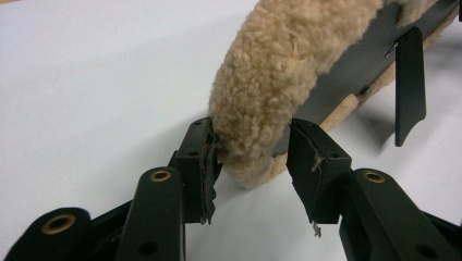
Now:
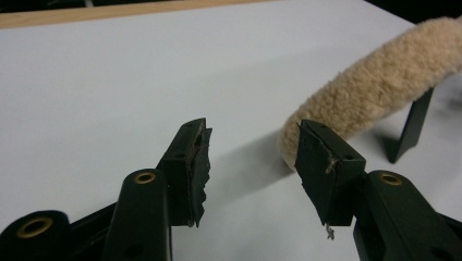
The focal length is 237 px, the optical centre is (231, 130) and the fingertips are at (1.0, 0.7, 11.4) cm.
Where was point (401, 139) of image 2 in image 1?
[397, 121]
